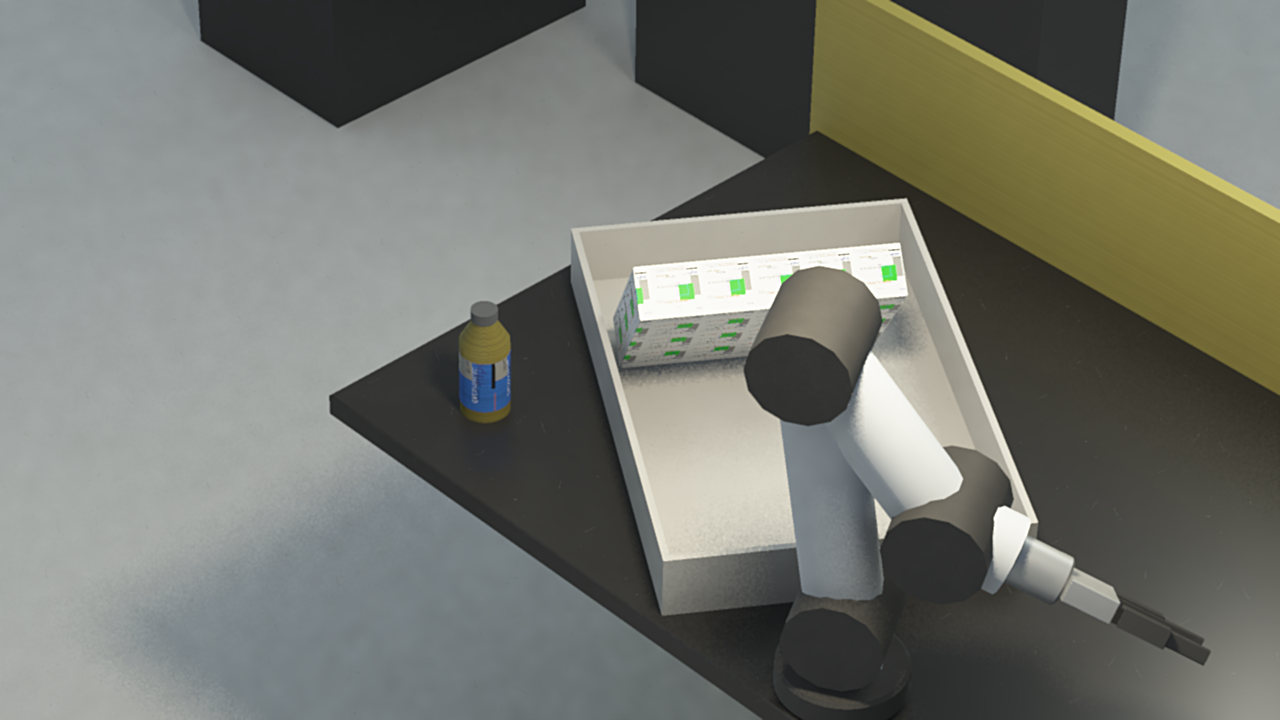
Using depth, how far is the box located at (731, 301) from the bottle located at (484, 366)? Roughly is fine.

0.3 m

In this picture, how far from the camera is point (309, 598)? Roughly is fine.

4.9 m

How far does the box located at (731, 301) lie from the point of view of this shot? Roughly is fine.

4.0 m

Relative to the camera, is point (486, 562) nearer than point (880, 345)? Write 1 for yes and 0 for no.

0

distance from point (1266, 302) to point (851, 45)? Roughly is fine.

0.6 m

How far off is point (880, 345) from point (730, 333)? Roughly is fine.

0.2 m

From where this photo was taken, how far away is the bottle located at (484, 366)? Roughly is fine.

4.1 m

